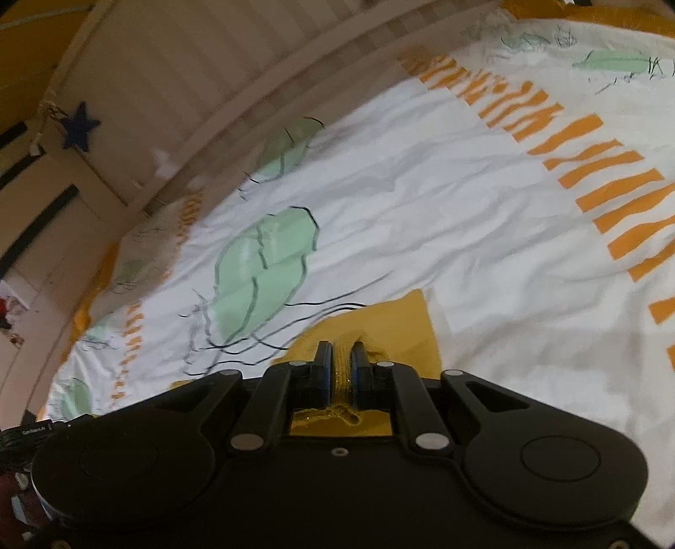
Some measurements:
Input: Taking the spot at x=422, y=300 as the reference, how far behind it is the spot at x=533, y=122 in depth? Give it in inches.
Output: 1.8
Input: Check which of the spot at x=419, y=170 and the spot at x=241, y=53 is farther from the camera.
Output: spot at x=241, y=53
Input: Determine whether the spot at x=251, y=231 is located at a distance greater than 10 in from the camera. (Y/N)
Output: Y
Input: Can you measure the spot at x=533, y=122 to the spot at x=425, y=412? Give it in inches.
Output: 13.8
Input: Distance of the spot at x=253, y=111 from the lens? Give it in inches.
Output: 39.9
